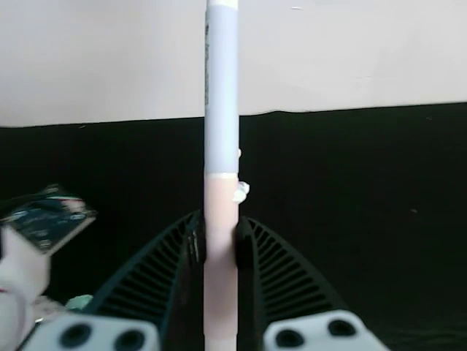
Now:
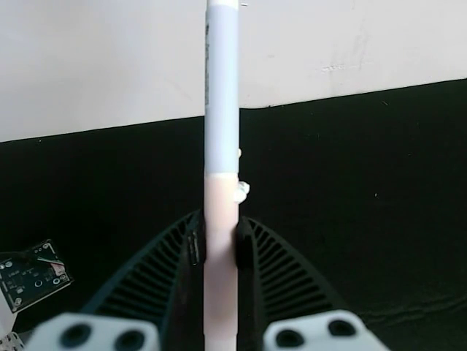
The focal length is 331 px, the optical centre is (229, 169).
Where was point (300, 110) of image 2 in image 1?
[338, 117]
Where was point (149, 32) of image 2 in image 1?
[194, 29]
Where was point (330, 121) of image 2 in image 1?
[369, 131]
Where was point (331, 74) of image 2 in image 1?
[373, 83]
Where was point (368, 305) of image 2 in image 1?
[400, 324]
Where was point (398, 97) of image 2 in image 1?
[441, 111]
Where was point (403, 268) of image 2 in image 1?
[439, 289]
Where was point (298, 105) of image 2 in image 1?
[336, 112]
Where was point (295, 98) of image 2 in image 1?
[333, 104]
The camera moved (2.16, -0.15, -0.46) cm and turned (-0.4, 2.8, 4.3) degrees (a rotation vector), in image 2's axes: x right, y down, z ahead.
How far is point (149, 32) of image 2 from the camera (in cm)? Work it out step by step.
Same point in image 1: (194, 29)
Lens distortion: small
Without the rotation = (194, 29) rotated by (0.4, -2.8, -4.3) degrees = (167, 29)
Disparity in x = 167 - 149 = 18 px
Pixels from centre = 167 - 229 = -62 px
Depth = (focal length × move right - pixels from centre × move ahead) / disparity = (331 × 2.16 - (-62) × (-0.46)) / 18 = (714.96 - 28.52) / 18 = 686.44 / 18 = 38.1 cm
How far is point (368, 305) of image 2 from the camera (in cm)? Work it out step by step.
Same point in image 1: (400, 324)
Lens distortion: small
Without the rotation = (400, 324) rotated by (0.4, -2.8, -4.3) degrees = (390, 305)
Disparity in x = 390 - 368 = 22 px
Pixels from centre = 390 - 229 = 161 px
Depth = (focal length × move right - pixels from centre × move ahead) / disparity = (331 × 2.16 - 161 × (-0.46)) / 22 = (714.96 - (-74.06)) / 22 = 789.02 / 22 = 35.9 cm
